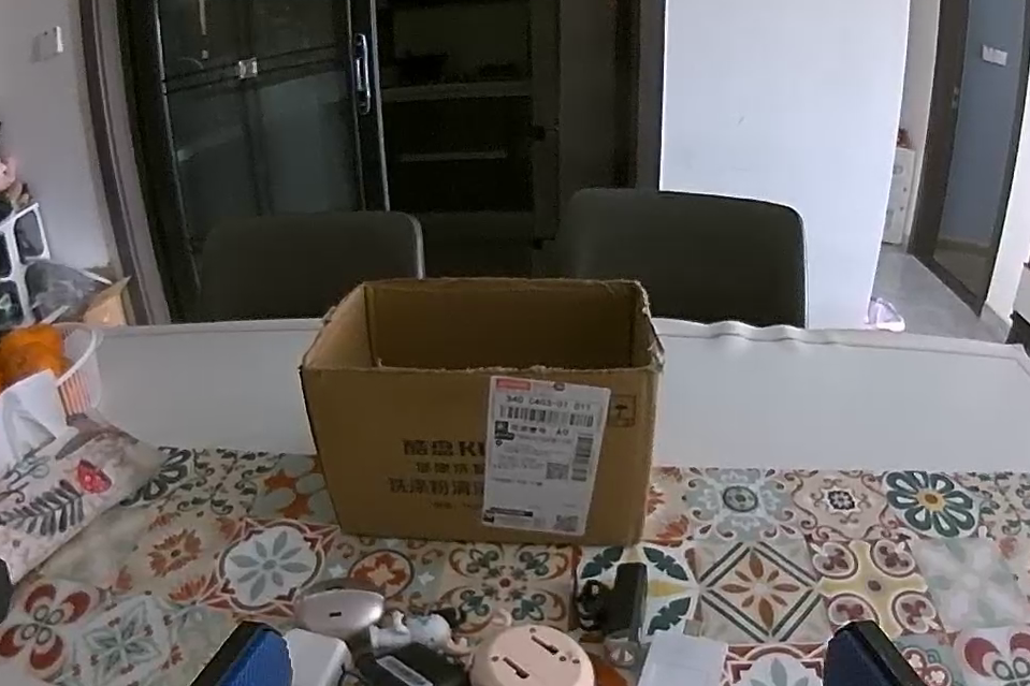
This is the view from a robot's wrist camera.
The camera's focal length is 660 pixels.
Going left to right through the image, is the white cube charger the first of the black plug and the white cube charger you would count?
Yes
If you trim the photo inward from its left edge, which gets cut off first, the black plug or the white cube charger?
The white cube charger
If a gripper carried one of them right in front of its camera, which would leave less of the scene visible, the pink round case at (532, 673) or the open cardboard box at (489, 410)?
The open cardboard box
